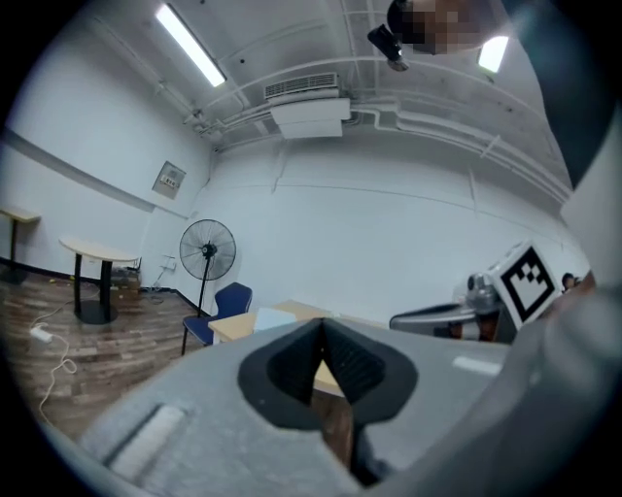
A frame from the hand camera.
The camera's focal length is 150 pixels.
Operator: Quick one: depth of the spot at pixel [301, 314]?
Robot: It's roughly 113.1 centimetres from the lens.
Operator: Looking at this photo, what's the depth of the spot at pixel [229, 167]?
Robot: Looks like 230.5 centimetres.
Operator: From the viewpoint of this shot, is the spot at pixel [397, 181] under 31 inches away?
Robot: no
